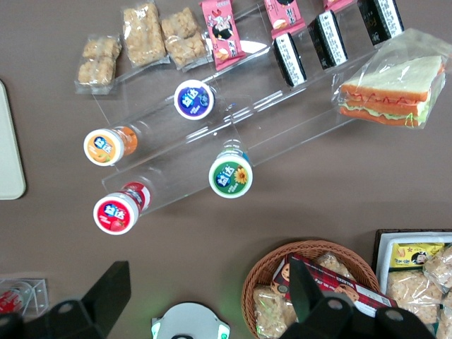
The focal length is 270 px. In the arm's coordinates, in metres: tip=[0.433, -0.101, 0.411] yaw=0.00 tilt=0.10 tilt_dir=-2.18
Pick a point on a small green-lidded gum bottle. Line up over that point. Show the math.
Small green-lidded gum bottle: pixel (232, 176)
Spot straight below the gripper: (230, 180)
Gap right in the image ≈ 0.002 m
Gap up in the image ≈ 0.005 m
Image right, in the arm's axes = (cos(yaw), sin(yaw)) = (cos(0.00), sin(0.00)) = (1.000, 0.000)
Image up, in the arm's axes = (-sin(yaw), cos(yaw)) = (0.000, 1.000)
Move = gap right · image right + gap up · image up = 0.002 · (1.000, 0.000) + 0.005 · (0.000, 1.000) = (0.002, 0.005) m
New position = tip + move = (0.433, -0.101) + (0.002, 0.005) = (0.435, -0.096) m
Length of the move = √(0.002² + 0.005²) = 0.005 m
Lined up to begin with (within 0.02 m)? 0.005 < 0.02, so yes
